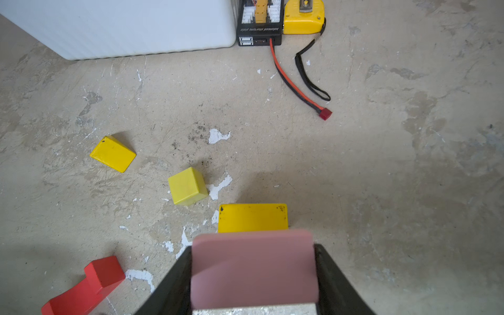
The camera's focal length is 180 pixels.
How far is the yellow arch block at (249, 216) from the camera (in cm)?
15.1
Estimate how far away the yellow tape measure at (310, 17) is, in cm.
25.5
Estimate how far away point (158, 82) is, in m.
0.28
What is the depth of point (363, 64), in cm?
24.4
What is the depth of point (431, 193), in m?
0.19
